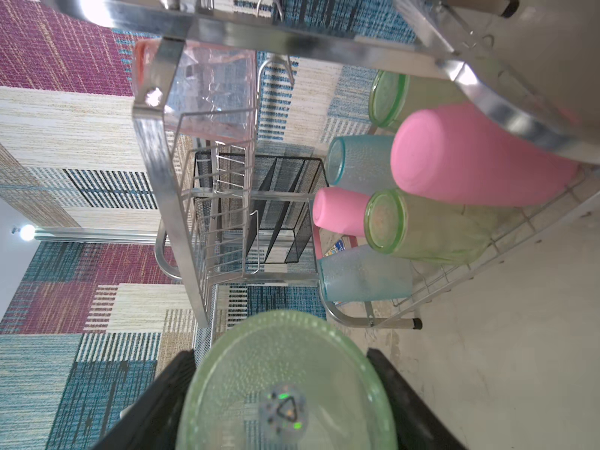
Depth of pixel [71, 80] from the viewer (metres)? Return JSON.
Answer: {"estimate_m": 0.419}
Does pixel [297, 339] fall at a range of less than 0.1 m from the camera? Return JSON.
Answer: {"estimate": true}
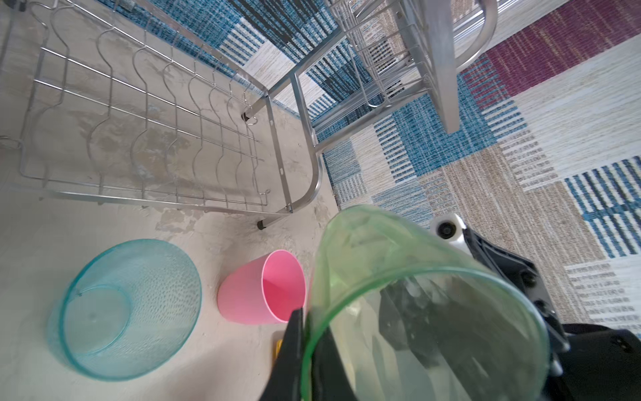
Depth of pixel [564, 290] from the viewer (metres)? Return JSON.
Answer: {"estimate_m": 0.467}
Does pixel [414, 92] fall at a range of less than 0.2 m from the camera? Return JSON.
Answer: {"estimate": false}
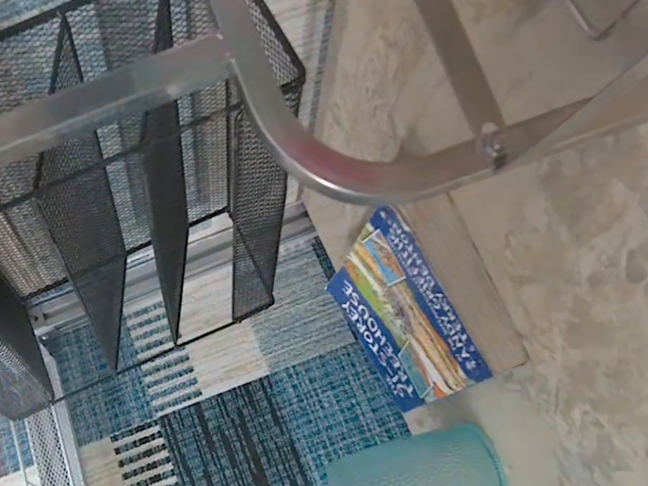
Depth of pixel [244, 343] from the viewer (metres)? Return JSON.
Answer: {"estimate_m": 0.770}
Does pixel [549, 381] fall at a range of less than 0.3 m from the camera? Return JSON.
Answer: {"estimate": false}
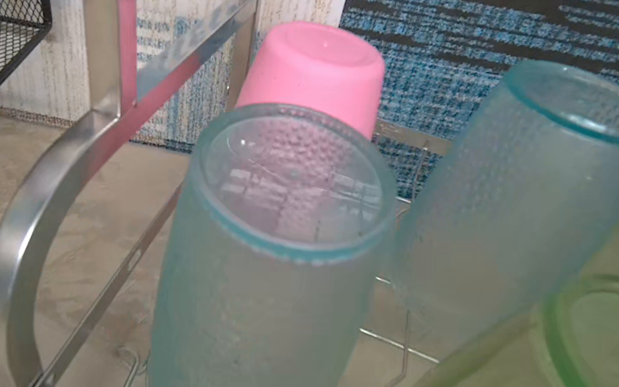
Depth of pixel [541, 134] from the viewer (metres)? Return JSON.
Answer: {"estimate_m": 0.188}
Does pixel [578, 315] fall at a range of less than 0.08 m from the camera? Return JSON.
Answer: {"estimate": false}
